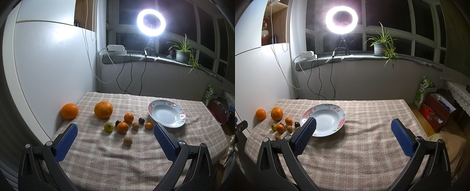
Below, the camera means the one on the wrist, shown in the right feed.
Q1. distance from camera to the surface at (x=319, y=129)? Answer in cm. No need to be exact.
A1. 30 cm.

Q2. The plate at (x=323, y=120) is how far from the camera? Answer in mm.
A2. 342 mm.

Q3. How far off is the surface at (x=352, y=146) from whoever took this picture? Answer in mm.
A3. 244 mm.

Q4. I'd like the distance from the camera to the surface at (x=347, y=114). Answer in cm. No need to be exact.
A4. 38 cm.

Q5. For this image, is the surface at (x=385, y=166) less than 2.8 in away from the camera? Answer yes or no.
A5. No.

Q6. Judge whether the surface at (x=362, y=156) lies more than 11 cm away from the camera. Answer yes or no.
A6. Yes.

